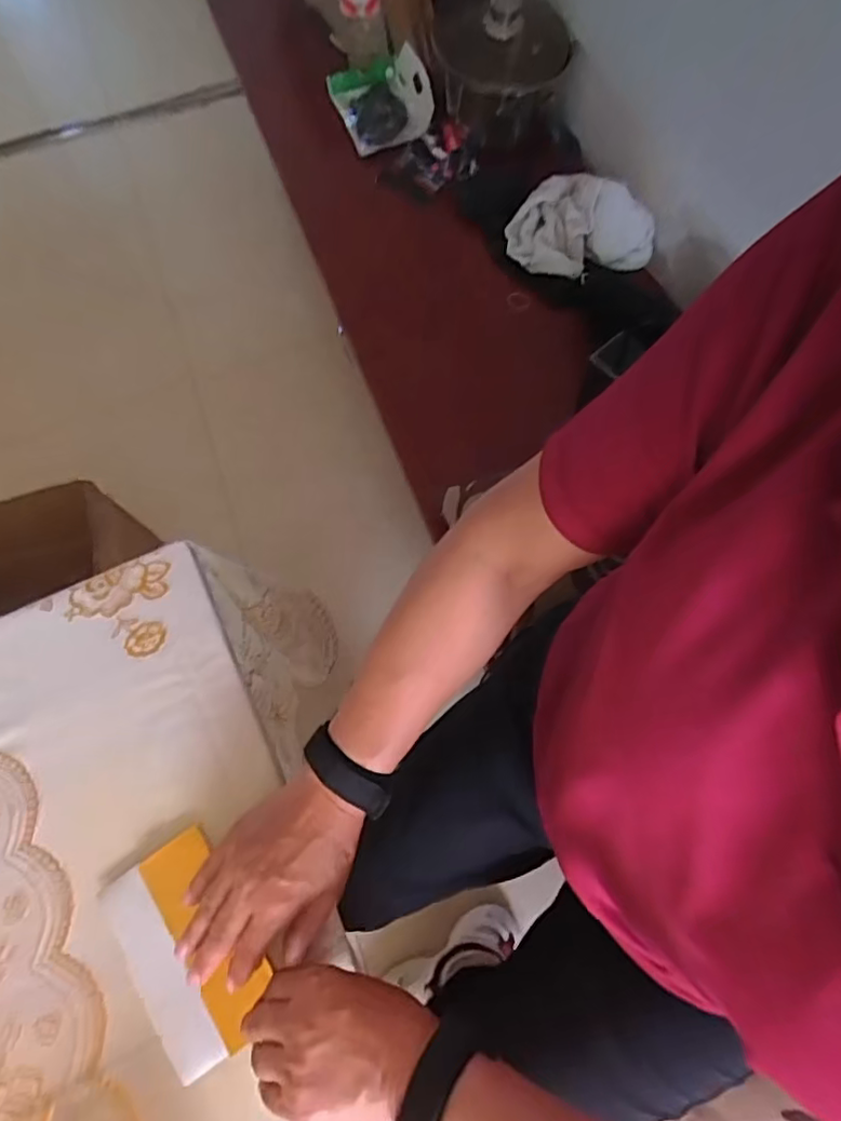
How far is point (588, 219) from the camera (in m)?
0.766
